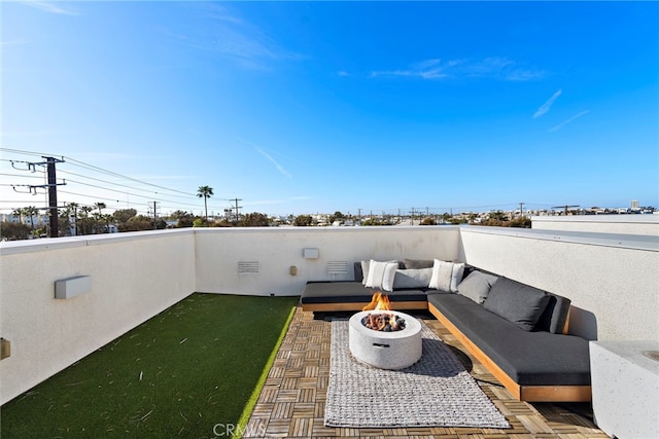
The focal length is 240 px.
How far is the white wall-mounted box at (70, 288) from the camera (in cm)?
242.0
